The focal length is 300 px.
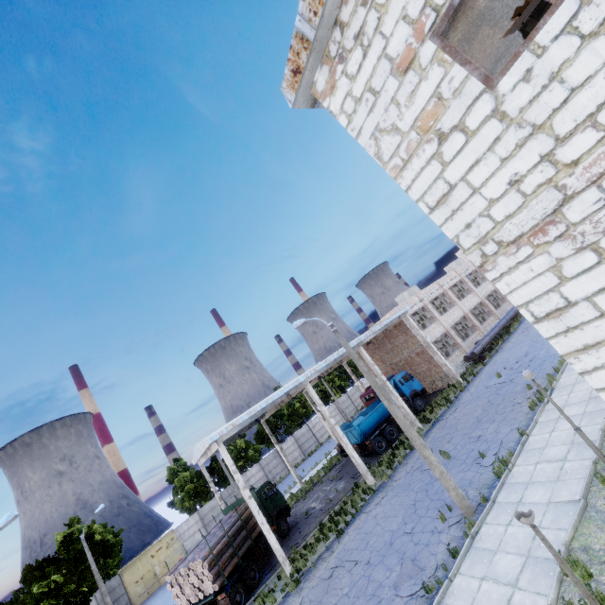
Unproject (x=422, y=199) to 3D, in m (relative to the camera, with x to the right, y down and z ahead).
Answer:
(1.75, -1.50, 4.43)

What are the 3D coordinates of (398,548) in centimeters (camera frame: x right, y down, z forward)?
(390, 1001, 1230)

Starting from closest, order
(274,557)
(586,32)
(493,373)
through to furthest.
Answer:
(586,32) → (274,557) → (493,373)

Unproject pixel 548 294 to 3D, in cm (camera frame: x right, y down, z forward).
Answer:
(300, -10, 369)

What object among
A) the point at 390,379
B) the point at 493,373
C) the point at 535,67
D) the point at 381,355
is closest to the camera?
the point at 535,67

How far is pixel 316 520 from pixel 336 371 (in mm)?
38969

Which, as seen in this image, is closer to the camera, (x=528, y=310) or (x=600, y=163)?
(x=600, y=163)

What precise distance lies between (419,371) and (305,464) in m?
20.8

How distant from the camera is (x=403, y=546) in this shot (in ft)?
40.1

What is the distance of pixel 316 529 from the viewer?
19.0m

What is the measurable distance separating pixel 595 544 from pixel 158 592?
4014 cm

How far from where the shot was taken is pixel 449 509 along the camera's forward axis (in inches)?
480

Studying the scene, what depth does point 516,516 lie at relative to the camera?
16.9 feet

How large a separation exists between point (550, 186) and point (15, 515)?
68.0 feet

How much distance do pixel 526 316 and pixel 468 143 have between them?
2.33 meters

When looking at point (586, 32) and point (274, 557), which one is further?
point (274, 557)

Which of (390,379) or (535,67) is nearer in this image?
(535,67)

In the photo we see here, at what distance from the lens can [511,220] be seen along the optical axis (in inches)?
145

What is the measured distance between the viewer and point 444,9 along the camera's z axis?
3.44 metres

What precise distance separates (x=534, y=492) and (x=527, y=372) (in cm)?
418

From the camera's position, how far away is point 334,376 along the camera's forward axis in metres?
55.4

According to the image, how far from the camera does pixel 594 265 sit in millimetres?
3277

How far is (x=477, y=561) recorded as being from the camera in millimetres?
9297
